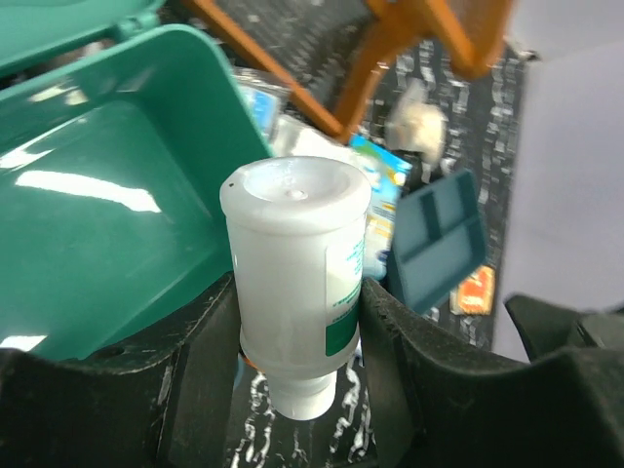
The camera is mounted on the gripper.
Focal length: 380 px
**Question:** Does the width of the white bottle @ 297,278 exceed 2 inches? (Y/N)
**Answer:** N

